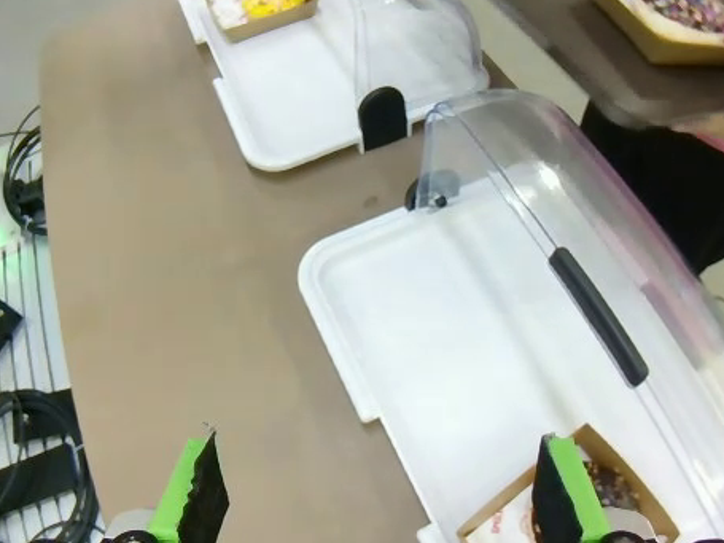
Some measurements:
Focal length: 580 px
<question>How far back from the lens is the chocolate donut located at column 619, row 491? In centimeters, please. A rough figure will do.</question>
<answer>Roughly 41 centimeters</answer>
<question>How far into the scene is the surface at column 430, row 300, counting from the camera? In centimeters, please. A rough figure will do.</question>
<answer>Roughly 54 centimeters</answer>
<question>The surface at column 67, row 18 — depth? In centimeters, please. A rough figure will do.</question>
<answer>Roughly 238 centimeters</answer>
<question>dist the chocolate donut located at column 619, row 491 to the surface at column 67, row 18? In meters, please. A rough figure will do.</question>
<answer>Roughly 2.94 meters</answer>
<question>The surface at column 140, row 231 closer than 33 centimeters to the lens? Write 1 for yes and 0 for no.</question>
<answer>0</answer>
